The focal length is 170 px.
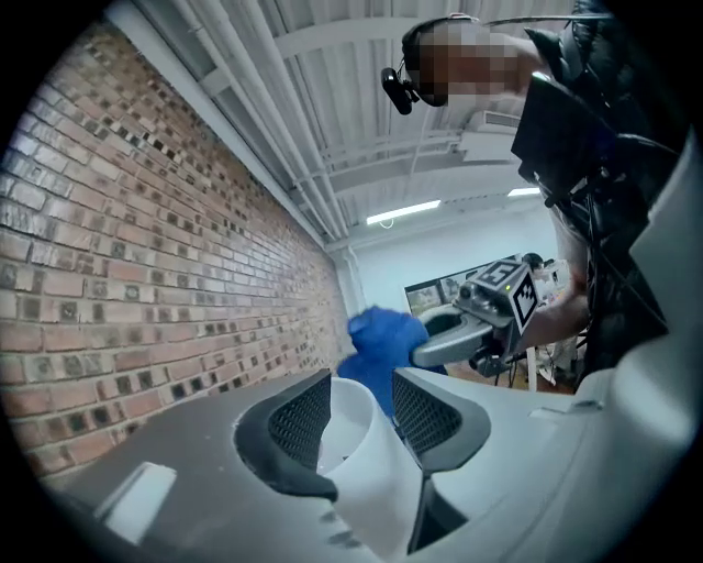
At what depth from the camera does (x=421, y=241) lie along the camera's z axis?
11.615 ft

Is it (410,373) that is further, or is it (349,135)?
(349,135)

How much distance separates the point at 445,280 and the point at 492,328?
4014 mm

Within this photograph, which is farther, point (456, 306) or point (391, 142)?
point (391, 142)

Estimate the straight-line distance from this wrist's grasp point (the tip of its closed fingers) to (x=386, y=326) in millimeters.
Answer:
69

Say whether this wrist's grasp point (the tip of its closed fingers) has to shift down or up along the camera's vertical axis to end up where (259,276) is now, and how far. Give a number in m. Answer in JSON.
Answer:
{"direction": "up", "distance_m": 0.100}

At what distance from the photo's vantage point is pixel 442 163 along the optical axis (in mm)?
1876

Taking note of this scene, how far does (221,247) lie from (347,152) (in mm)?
1744

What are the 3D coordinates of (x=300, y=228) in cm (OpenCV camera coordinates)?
(-71.8, -72.0, 202.2)

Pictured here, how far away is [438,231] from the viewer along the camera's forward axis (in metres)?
3.507

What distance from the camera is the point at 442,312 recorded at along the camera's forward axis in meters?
0.221

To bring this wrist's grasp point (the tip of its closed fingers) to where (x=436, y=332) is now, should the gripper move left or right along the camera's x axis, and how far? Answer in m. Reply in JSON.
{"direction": "right", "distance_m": 0.109}

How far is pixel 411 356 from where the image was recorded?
0.164 metres

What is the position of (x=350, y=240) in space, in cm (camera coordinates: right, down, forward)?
(-9.9, -84.8, 315.9)

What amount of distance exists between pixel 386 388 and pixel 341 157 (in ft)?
7.041

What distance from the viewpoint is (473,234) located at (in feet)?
11.278

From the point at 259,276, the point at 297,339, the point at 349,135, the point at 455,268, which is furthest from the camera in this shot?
the point at 455,268

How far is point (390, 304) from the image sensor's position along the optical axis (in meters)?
3.531

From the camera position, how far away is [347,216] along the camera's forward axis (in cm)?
306.0

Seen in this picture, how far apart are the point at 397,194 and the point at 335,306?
86.81 inches

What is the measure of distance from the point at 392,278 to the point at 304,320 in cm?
249.9

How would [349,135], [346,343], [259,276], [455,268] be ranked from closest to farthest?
1. [259,276]
2. [349,135]
3. [346,343]
4. [455,268]

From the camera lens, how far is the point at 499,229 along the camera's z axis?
3394mm

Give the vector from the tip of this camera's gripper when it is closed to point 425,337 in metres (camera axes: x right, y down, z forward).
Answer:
(0.070, 0.007, 0.064)

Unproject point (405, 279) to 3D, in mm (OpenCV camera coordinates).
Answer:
(1092, -88, 3554)

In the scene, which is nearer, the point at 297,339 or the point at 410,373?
the point at 410,373

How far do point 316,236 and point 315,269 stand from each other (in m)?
0.747
